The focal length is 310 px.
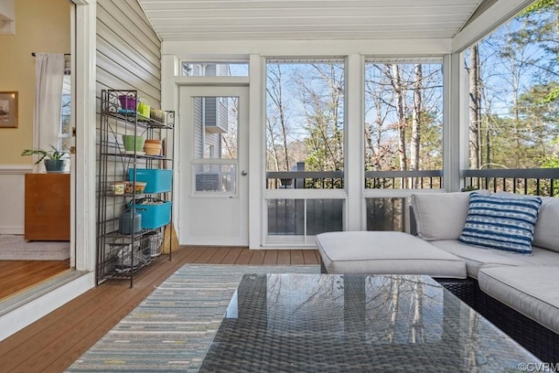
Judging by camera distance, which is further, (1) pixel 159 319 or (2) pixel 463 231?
(2) pixel 463 231

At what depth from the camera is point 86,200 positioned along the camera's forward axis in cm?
246

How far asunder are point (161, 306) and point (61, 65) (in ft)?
12.3

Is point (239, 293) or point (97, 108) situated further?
point (97, 108)

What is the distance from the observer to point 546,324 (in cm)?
120

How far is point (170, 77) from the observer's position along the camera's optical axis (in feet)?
12.3

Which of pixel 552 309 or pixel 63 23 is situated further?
pixel 63 23

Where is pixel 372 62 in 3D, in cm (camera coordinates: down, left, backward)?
(-149, -112, -372)

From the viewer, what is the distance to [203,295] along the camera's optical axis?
7.48ft

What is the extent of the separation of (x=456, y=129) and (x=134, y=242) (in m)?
3.61

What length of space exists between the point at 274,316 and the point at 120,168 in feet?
7.90

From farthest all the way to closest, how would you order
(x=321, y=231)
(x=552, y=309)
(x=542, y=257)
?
(x=321, y=231)
(x=542, y=257)
(x=552, y=309)

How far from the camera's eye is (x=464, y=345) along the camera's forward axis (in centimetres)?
93

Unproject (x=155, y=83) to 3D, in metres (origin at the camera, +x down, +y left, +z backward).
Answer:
(-1.19, 1.43, -3.58)

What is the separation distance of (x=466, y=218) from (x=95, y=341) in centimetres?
254

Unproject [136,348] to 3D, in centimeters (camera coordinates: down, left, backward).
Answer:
(82, 72, -158)

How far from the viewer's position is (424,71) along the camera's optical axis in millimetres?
3702

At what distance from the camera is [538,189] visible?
8.37ft

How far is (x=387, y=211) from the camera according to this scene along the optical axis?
148 inches

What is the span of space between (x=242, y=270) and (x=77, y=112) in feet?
6.20

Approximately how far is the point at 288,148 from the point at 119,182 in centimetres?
189

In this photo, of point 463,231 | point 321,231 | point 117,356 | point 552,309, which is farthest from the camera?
point 321,231

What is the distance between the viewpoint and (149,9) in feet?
10.9
